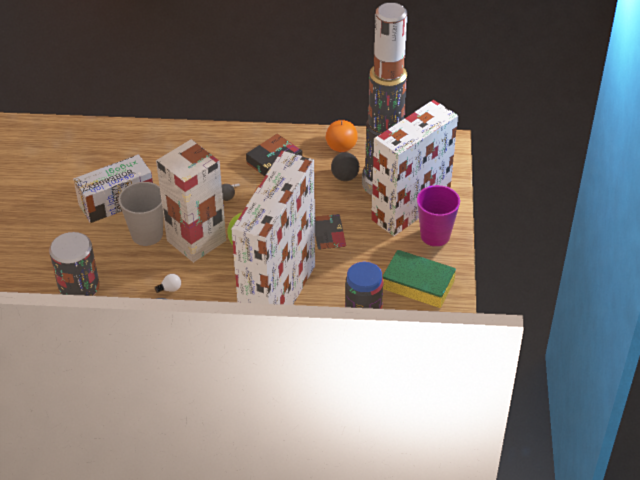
Camera-to-card at pixel x=329, y=231 range in metres? -> 2.3 meters
Give me the range from the camera to the sponge at pixel x=418, y=278. I need it in metres. -> 2.2 meters
What's the distance from my viewpoint to the spot at x=321, y=455 in metres? -> 1.8 meters
Please tell me the depth of the cup at pixel x=143, y=212 as seen from the camera. I need it in metres. -> 2.2 meters
Compute the depth of the spot at x=242, y=186 in camera coordinates. I need it in metres. -> 2.4 meters
Which is closer: the spot at x=499, y=186, the box at pixel x=411, y=164? -> the box at pixel x=411, y=164
Which lies at the greater depth: the spot at x=187, y=236 or the spot at x=45, y=101? -> the spot at x=45, y=101
